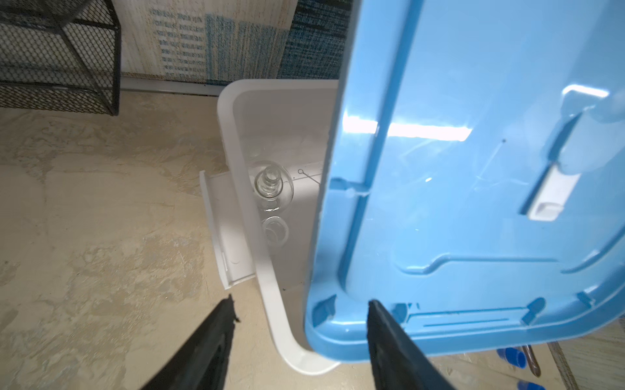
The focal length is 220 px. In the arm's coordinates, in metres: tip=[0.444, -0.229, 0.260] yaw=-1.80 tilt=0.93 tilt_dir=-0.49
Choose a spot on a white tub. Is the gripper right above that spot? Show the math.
White tub: pixel (233, 141)
Where the gripper would land: (263, 305)
Error right in the picture ≈ -0.036 m
Error up in the picture ≈ 0.118 m
Picture right, in the arm's axes = (cos(yaw), sin(yaw)) = (cos(-1.80), sin(-1.80)) = (-0.227, -0.974)
Picture up, in the arm's axes = (-sin(yaw), cos(yaw)) = (0.974, -0.227)
Move = error right · picture right + error up · picture up = -0.036 · (-0.227, -0.974) + 0.118 · (0.974, -0.227) = (0.123, 0.008) m
Goal = tip + move = (0.444, -0.229) + (0.123, 0.008) = (0.567, -0.221) m
Distance to move = √(0.123² + 0.008²) = 0.123 m
Lined up (within 0.02 m)? 0.123 ≥ 0.02, so no
